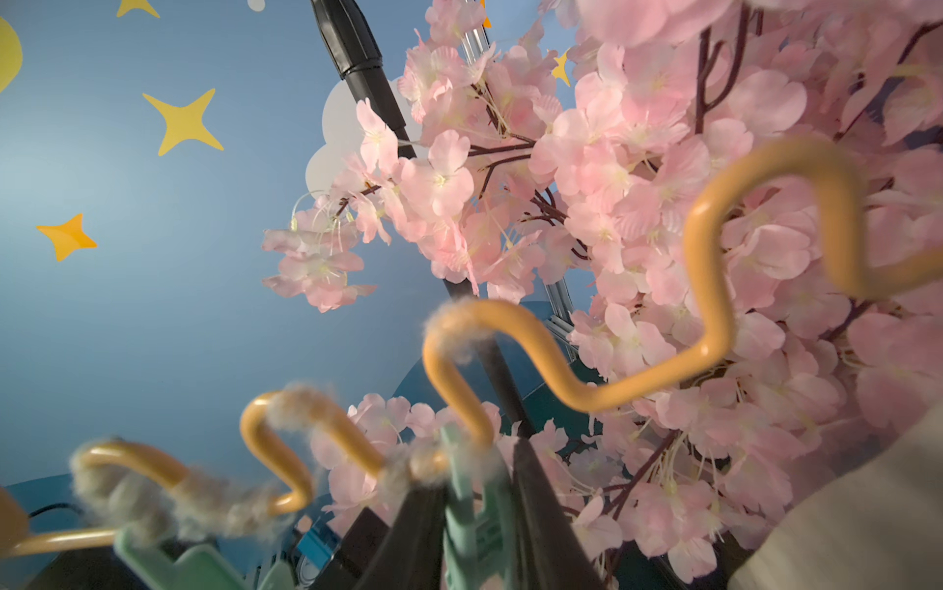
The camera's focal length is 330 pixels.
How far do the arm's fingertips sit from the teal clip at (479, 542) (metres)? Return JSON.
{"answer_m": 0.022}
